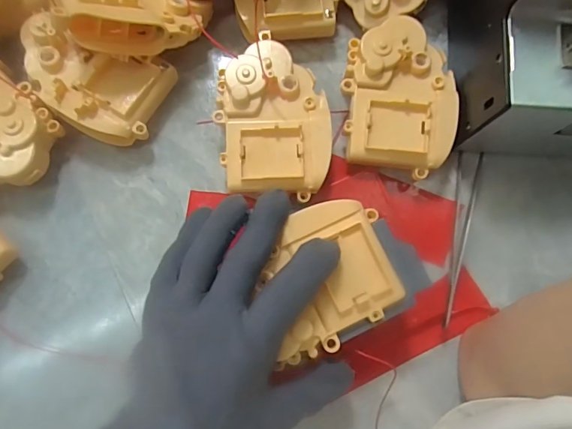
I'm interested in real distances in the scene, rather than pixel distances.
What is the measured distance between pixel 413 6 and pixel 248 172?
0.163m

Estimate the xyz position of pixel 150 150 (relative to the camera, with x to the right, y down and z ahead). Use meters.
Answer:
(-0.096, -0.045, 0.302)

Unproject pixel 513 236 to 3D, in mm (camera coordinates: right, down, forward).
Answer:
(159, 15, 297)

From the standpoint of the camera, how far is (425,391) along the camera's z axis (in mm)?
280

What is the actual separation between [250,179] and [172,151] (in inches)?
2.79

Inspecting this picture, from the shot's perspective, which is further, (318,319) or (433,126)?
(433,126)

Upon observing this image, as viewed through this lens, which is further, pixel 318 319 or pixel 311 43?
pixel 311 43

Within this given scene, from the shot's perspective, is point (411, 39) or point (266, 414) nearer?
point (266, 414)

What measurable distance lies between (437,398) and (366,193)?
144 millimetres

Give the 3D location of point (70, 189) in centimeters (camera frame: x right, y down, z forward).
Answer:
(-15.0, -1.7, 29.7)

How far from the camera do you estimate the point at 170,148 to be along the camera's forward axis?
0.302 m

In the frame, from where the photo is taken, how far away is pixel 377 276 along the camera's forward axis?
0.234m

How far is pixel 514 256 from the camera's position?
29.5cm

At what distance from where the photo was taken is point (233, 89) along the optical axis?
0.882 feet

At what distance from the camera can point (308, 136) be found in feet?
0.893

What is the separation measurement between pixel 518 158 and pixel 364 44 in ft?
0.457

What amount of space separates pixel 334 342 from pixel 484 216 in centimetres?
14.7

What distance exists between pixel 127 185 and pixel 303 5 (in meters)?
0.173

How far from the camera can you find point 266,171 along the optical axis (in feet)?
0.885

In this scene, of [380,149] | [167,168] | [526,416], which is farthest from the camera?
[167,168]

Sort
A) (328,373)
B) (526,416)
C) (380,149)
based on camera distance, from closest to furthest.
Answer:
(526,416), (328,373), (380,149)

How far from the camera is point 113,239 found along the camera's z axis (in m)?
0.292

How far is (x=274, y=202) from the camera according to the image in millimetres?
232
